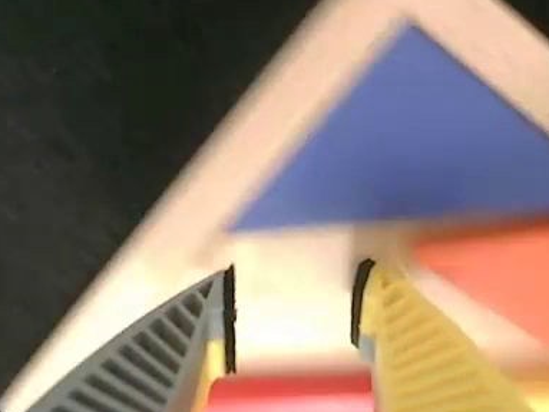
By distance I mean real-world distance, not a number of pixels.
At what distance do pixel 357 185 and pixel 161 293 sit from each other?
0.044m

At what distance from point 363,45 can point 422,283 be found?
4.7 centimetres

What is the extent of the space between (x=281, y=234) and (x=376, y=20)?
1.67 inches

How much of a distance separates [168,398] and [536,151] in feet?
0.242

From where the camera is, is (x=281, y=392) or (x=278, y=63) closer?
(x=278, y=63)

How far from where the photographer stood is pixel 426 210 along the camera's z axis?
0.393 ft

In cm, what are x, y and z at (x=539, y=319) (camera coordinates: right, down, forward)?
(4.8, 2.1, 12.1)

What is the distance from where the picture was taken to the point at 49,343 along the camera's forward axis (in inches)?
5.32

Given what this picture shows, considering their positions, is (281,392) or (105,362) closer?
(105,362)

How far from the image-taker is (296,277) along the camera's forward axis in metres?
0.127

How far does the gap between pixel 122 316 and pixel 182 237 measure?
0.072ft

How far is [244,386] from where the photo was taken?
136mm

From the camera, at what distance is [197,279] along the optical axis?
128 millimetres

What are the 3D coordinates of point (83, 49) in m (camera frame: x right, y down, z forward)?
(-0.033, -0.027, 0.113)

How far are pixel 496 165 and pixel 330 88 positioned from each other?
0.033 meters

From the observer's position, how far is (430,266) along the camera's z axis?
11.9 cm

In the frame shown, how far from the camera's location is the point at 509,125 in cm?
11.3

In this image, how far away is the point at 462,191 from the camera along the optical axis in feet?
0.387

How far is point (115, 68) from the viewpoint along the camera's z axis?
0.114 meters

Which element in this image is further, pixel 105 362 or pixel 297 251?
pixel 297 251

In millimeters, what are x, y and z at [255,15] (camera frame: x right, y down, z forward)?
(-3, -32, 110)
